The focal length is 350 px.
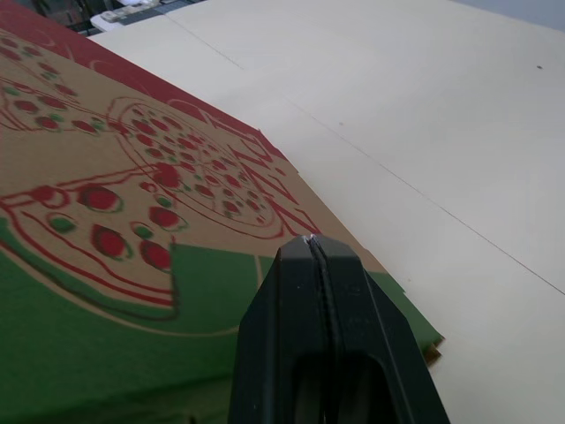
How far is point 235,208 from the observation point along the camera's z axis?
0.148 m

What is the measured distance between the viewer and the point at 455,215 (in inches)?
10.78

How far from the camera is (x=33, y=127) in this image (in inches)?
4.29

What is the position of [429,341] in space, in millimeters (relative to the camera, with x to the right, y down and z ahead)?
(69, 61, 165)

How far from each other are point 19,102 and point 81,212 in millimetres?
56

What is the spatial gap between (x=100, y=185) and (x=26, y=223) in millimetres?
29

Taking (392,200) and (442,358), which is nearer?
(442,358)

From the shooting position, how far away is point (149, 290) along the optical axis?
0.085 meters

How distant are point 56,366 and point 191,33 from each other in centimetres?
62.1

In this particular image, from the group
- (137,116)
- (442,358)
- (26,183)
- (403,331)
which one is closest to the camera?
(403,331)

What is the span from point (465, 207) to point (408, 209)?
0.046m

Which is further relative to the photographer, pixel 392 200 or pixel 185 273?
pixel 392 200

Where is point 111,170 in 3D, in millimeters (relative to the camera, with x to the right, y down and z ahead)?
(-58, -14, 115)

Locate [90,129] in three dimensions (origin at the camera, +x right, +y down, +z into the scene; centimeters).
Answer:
(-7.3, -3.2, 12.8)

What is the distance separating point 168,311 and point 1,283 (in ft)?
0.109

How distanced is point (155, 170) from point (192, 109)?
11.0 cm

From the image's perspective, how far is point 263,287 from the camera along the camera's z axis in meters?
0.073

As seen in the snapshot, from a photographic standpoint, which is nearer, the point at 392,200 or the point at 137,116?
the point at 137,116

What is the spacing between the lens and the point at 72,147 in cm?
11.3

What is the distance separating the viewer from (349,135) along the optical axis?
0.350 meters

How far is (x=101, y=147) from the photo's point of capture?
123 millimetres

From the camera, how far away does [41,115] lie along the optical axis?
117mm

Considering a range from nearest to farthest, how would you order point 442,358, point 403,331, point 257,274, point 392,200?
1. point 403,331
2. point 257,274
3. point 442,358
4. point 392,200
